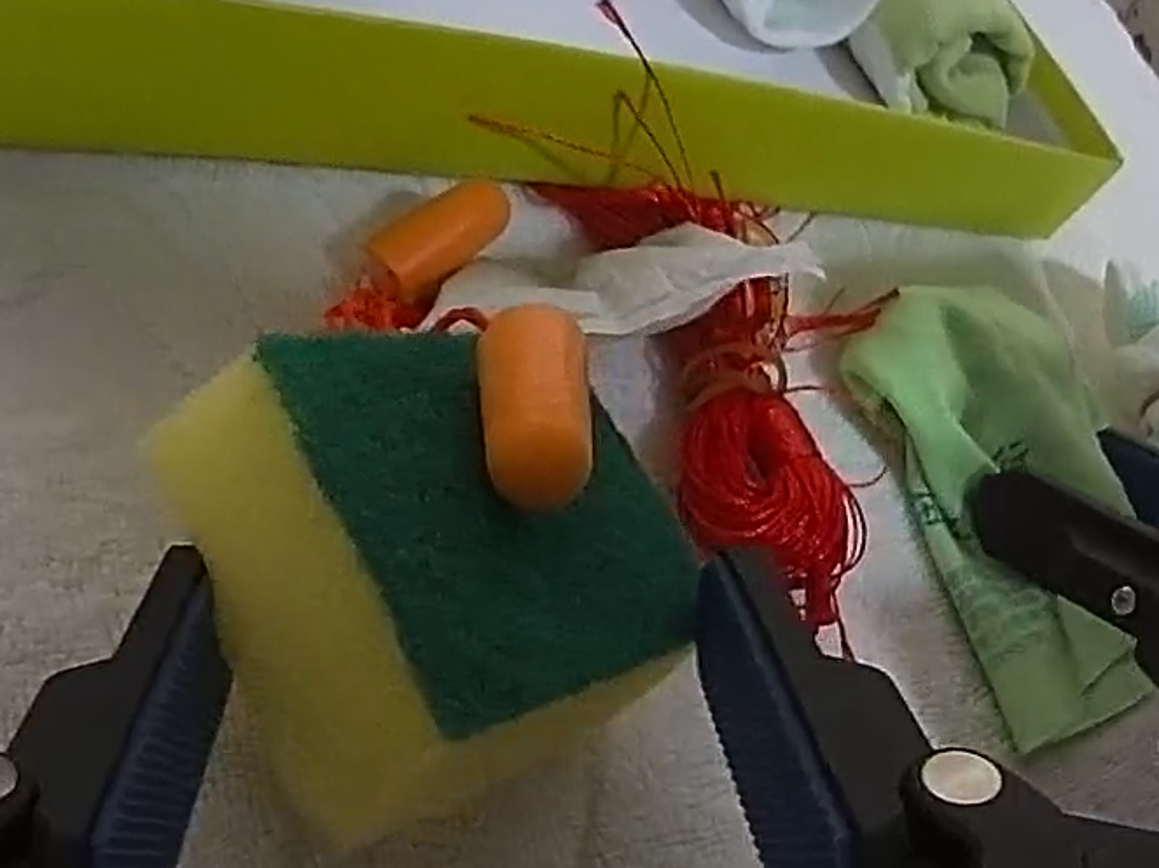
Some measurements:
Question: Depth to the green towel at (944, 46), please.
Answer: 24.8cm

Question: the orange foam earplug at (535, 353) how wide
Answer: 1.1cm

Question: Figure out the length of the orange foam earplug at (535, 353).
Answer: 2.2cm

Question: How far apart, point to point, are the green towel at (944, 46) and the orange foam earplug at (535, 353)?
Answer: 19.1cm

